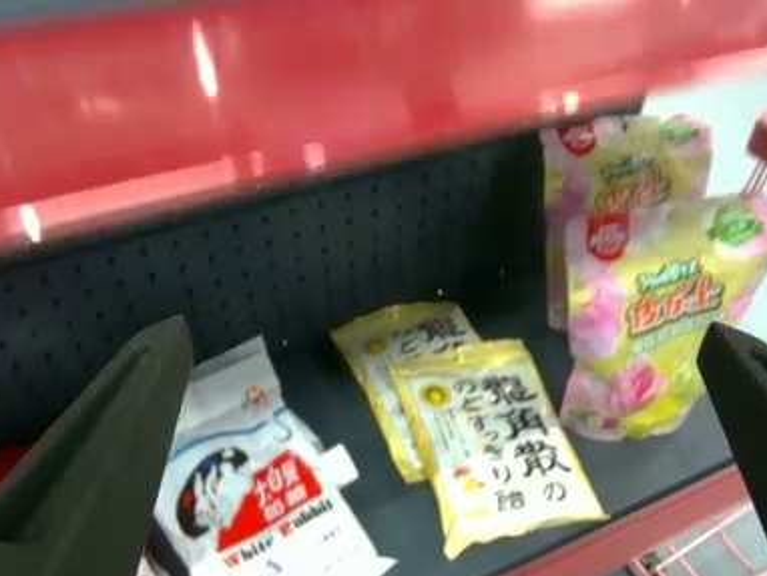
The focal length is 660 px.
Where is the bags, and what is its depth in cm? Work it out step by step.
Pixel: (492, 442)
Edge pixels: (424, 463), (559, 422)
Apparent size = sqrt((559 - 424)^2 + (463 - 422)^2) = 141 px
Physical size: about 12.3 cm
Distance from the camera = focal length * physical size / apparent size = 660 * 12.3 / 141 = 57.6 cm
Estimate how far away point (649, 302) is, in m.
0.501
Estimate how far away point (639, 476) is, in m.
0.556
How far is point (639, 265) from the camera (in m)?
0.489
